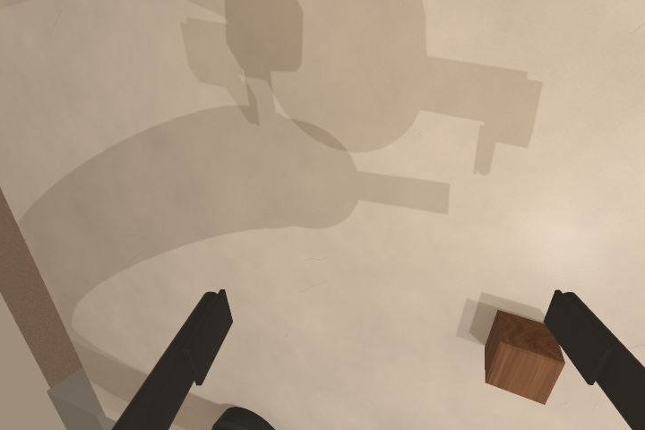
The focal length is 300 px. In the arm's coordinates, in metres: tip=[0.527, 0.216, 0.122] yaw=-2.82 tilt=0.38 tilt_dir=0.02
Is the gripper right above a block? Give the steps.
Block: at (522, 356)
Spot straight below the gripper: (432, 214)
Error right in the image ≈ 0.057 m
Error up in the image ≈ -0.062 m
Image right, in the arm's axes = (cos(yaw), sin(yaw)) = (cos(-2.82), sin(-2.82)) = (-0.949, -0.316)
Image up, in the arm's axes = (-sin(yaw), cos(yaw)) = (0.316, -0.949)
Move = error right × image right + error up × image up = 0.057 × (-0.949, -0.316) + (-0.062) × (0.316, -0.949) = (-0.074, 0.041) m
Target = tip + move = (0.527, 0.216) + (-0.074, 0.041) = (0.453, 0.257) m
Distance to move = √((-0.074)² + 0.041²) = 0.085 m
Lined up (within 0.02 m)? 0.085 ≥ 0.02, so no
